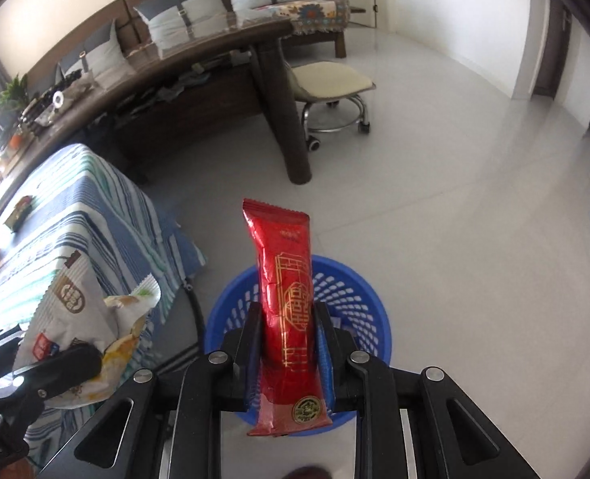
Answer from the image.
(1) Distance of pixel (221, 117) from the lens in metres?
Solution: 0.780m
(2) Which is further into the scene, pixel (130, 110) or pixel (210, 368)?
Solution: Pixel (130, 110)
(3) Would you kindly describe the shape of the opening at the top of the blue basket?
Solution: The opening of the blue basket is round.
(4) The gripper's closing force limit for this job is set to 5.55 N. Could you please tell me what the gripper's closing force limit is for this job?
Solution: The gripper's closing force limit is 5.55 N.
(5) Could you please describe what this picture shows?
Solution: A black gripper holds a shiny red packet above a blue plastic basket on a pale floor, with a striped cloth, a dark table and a low wheeled seat nearby.
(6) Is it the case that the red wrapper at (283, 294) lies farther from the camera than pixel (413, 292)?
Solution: Nope
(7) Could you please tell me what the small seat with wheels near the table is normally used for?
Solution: It is normally used for sitting on while being able to roll around easily.
